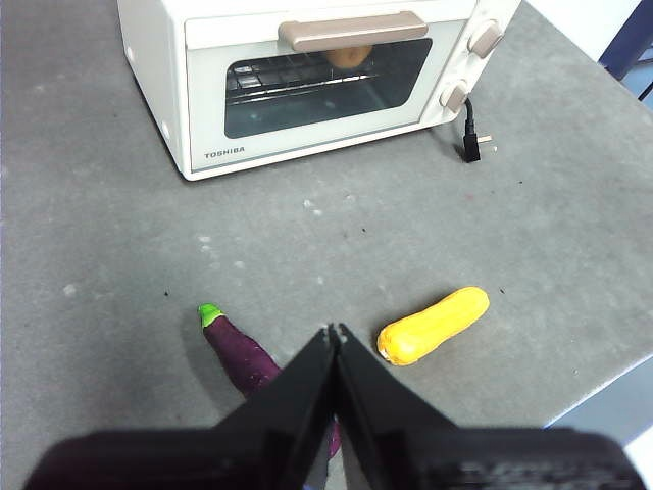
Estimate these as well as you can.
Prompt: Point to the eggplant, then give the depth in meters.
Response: x=240, y=352, 0.377 m

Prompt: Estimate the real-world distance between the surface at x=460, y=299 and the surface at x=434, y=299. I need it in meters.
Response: 0.040 m

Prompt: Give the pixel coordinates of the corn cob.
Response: x=434, y=325

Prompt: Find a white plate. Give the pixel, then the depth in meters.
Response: No white plate visible

